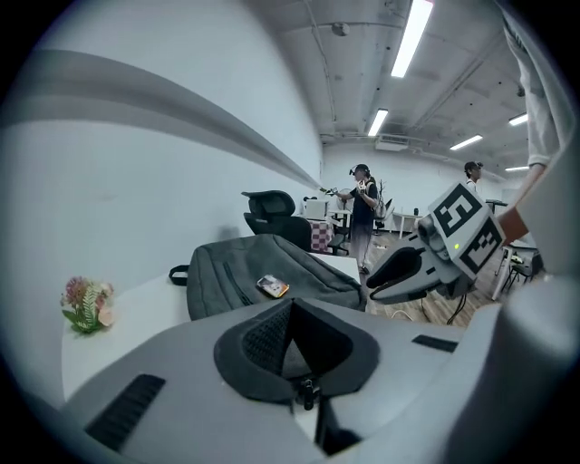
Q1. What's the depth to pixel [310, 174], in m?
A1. About 2.63 meters.

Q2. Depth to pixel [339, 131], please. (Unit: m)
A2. About 3.49 meters.

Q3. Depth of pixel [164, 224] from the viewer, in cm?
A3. About 49 centimeters.

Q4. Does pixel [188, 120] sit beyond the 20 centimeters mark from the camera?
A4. Yes.

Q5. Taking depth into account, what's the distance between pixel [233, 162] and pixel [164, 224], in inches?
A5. About 24 inches.

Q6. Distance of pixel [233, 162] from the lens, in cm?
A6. About 87 centimeters.

